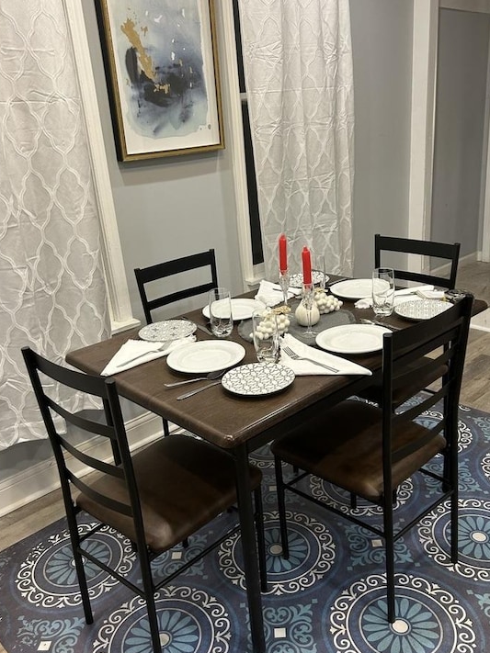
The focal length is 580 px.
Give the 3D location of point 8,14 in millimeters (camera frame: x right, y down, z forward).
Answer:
(-811, -1074, 2004)

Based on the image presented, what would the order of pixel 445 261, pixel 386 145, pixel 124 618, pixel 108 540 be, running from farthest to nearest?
pixel 445 261, pixel 386 145, pixel 108 540, pixel 124 618

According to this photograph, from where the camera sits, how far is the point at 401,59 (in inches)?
147

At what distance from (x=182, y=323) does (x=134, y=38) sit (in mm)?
1258

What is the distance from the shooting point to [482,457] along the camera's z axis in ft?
8.15

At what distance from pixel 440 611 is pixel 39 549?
1.46 meters

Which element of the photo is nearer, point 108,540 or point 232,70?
point 108,540

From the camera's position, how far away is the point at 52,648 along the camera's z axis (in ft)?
5.79

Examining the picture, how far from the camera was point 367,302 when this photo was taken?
214 centimetres

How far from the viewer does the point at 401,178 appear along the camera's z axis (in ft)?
13.0

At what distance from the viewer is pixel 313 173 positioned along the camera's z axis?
10.3 feet

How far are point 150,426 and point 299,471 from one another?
0.78 m

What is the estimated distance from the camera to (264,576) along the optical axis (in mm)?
1887

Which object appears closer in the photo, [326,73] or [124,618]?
[124,618]

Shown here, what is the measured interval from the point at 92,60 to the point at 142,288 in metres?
0.94

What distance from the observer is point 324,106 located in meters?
3.10

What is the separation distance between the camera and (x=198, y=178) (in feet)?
9.20

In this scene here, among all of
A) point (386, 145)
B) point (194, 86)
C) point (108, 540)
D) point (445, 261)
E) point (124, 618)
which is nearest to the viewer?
point (124, 618)

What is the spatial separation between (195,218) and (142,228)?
306 millimetres

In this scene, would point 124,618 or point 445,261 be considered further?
point 445,261

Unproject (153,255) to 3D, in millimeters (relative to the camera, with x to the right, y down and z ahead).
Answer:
(-429, -330, 2709)

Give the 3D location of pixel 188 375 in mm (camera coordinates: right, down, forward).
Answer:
(-166, 144, 1712)

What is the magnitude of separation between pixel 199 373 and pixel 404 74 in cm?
300
